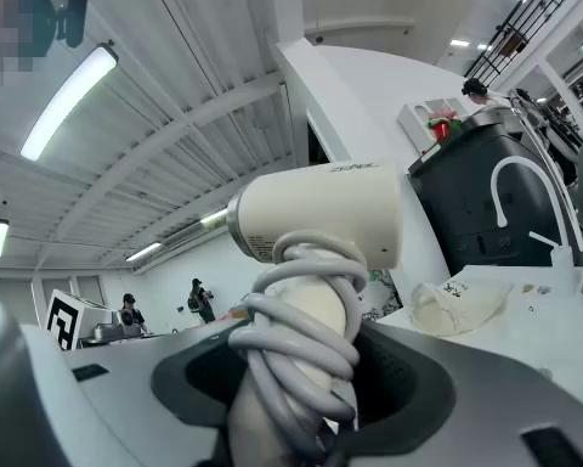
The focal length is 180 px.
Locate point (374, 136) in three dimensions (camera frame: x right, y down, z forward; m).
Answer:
(0.456, -0.537, 0.883)

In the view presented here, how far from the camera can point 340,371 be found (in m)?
0.067

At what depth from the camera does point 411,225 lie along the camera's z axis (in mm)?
815

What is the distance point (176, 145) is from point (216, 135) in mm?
532

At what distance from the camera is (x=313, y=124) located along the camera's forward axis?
2.022m

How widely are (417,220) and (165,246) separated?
499.6 cm

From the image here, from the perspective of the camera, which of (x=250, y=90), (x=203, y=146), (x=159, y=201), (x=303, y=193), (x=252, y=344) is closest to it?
(x=252, y=344)

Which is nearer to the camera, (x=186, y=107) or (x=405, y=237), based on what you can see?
(x=405, y=237)

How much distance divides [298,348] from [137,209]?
398.4 cm

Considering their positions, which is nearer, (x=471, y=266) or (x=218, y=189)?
(x=471, y=266)

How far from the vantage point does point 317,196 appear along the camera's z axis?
3.92 inches

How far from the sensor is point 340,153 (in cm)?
99.7

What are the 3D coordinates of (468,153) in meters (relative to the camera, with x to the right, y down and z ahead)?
(0.682, -0.309, 0.497)

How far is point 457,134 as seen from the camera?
48.1 cm

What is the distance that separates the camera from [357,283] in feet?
0.298

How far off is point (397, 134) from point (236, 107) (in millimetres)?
1902

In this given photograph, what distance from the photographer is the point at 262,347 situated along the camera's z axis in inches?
2.74
